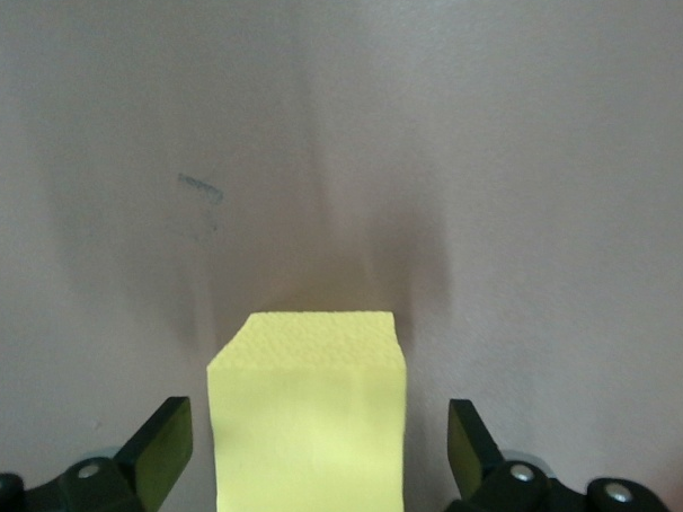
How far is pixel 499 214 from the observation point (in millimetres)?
177

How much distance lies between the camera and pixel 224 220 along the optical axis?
7.15 inches

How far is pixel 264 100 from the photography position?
0.174 metres

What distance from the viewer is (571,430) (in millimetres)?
190

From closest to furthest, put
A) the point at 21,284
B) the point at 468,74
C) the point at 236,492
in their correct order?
the point at 236,492, the point at 468,74, the point at 21,284

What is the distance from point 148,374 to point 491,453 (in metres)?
0.148

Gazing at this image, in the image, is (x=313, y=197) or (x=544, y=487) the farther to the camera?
(x=313, y=197)

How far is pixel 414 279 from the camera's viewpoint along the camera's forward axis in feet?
0.598

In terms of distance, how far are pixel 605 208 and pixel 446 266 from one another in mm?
68

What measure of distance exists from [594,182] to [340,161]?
0.103 meters

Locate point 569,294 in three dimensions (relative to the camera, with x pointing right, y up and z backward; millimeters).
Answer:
(96, -16, -181)

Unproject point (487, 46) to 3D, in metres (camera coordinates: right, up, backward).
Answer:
(0.057, 0.081, -0.167)

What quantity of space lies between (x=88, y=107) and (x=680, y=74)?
234 mm

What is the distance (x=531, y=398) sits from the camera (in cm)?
18.8

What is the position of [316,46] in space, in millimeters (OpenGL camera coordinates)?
(-10, 81, -170)

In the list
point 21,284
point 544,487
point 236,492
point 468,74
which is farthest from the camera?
point 21,284

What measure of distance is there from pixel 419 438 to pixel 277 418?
0.302 feet

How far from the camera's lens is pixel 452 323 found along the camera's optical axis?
0.184m

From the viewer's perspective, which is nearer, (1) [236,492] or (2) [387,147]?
(1) [236,492]

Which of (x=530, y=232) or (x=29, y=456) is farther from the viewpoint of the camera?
(x=29, y=456)

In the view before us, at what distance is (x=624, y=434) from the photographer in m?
0.189

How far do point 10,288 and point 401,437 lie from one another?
178 mm

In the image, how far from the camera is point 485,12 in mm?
166
